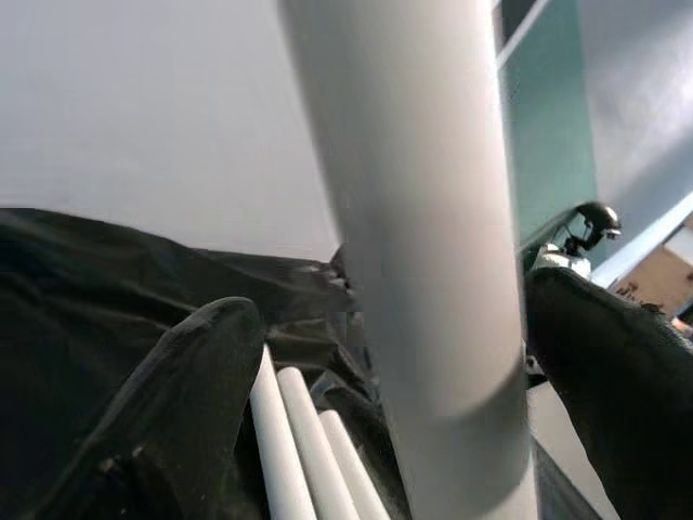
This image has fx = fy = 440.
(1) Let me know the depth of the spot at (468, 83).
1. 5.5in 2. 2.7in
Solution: 2
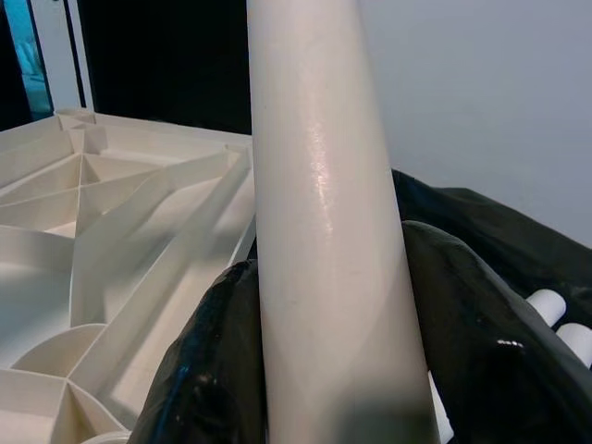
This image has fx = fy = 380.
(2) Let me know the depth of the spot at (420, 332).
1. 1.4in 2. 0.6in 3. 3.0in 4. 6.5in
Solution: 3
